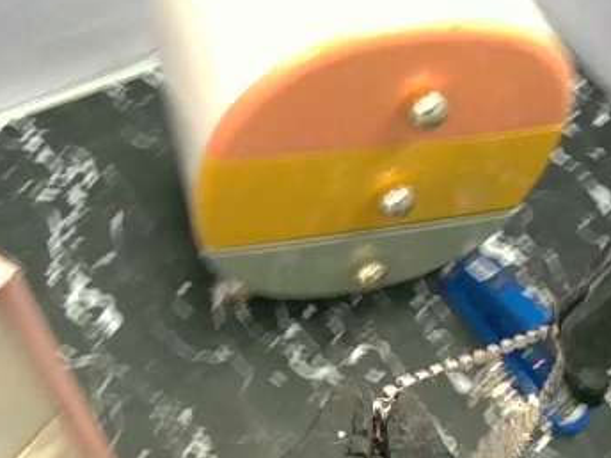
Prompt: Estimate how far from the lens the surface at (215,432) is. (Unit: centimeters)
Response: about 50.2cm

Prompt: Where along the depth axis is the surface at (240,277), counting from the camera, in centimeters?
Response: about 49.8cm

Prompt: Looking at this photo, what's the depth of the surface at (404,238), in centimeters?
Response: about 50.7cm

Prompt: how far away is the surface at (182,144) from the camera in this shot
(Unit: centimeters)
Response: about 47.2cm

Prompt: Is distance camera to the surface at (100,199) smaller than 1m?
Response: yes

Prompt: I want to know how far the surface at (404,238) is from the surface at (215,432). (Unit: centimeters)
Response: about 17.7cm

